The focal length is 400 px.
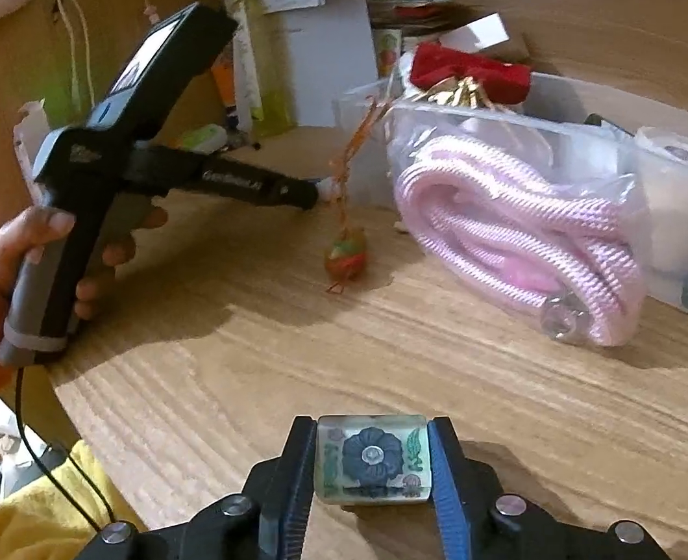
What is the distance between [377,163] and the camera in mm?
239

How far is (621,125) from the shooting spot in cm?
24.1

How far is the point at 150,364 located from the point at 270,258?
0.093 m

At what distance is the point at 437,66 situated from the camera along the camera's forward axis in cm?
22.4

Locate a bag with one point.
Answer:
(525,231)

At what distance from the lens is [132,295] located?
0.774 feet

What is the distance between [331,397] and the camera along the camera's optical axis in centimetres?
15.0

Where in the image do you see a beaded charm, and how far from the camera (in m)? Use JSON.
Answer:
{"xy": [346, 257], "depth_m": 0.199}

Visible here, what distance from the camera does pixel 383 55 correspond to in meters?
0.368

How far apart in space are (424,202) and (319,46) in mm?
313

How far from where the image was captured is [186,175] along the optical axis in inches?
6.97

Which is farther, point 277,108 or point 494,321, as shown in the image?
point 277,108

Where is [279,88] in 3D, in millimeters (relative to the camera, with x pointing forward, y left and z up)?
(435, 78, 229)

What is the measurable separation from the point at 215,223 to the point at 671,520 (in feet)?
1.042

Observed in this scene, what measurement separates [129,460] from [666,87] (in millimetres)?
525

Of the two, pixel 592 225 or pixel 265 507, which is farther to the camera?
pixel 592 225

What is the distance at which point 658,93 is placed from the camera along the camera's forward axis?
291 millimetres

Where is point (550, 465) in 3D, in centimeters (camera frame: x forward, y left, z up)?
(11.1, -6.9, -6.1)

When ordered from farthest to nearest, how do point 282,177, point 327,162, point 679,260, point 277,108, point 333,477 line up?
point 277,108 > point 327,162 > point 282,177 > point 679,260 > point 333,477
